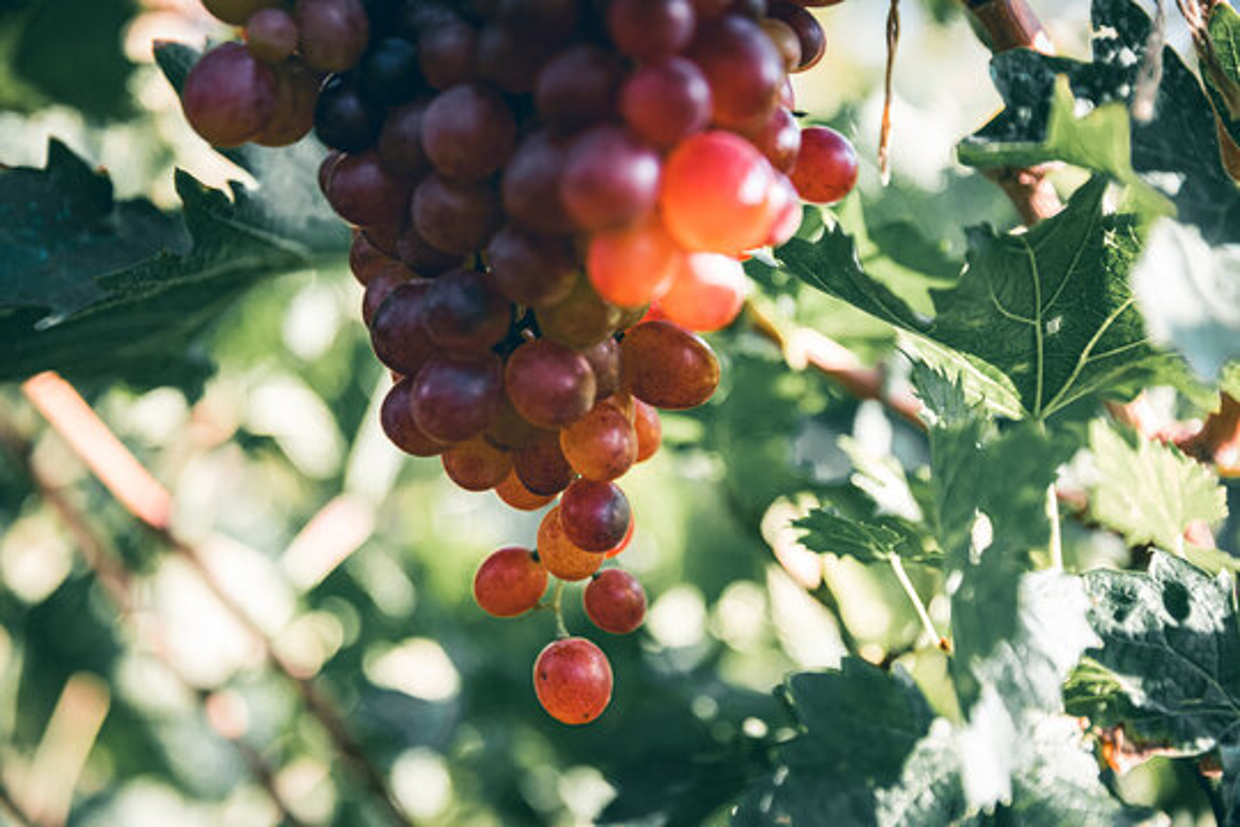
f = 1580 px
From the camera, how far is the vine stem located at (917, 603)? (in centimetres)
Its depth is about 35 cm.

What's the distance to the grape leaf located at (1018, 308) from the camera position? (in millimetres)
I'd estimate 346 mm.

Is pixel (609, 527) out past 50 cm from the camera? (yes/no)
No

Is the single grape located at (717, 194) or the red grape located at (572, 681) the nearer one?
Closer: the single grape

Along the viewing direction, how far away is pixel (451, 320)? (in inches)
It's about 11 in away.

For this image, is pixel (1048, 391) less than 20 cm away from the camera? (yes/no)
No

